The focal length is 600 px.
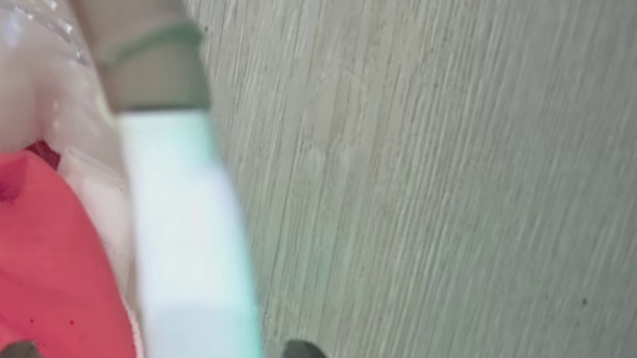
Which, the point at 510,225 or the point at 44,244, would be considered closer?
the point at 44,244

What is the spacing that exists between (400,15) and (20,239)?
14.1cm

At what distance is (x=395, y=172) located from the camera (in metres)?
0.221

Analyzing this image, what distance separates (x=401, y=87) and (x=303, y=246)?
0.062 meters

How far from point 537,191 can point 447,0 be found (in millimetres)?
69

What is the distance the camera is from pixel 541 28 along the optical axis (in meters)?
0.222

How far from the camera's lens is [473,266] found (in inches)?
8.81

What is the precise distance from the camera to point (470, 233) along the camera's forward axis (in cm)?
22.3

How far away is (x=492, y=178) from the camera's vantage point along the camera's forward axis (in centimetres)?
22.3

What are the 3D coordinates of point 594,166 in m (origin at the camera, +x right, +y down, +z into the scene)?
(0.086, -0.002, 0.226)

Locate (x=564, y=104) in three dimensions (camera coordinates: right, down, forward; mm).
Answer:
(75, -22, 224)

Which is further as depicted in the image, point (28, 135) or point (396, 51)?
point (396, 51)

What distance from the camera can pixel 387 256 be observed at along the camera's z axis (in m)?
0.222

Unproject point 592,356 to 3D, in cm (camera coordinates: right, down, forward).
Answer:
(9.0, 6.1, 22.9)

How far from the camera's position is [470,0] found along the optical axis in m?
0.220

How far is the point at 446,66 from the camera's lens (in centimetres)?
22.0

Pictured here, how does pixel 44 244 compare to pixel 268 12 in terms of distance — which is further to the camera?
pixel 268 12

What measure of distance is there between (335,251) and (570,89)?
0.088 m

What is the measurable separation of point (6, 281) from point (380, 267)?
12.7 centimetres

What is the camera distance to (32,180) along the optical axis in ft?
0.528

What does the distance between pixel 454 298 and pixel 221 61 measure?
114mm
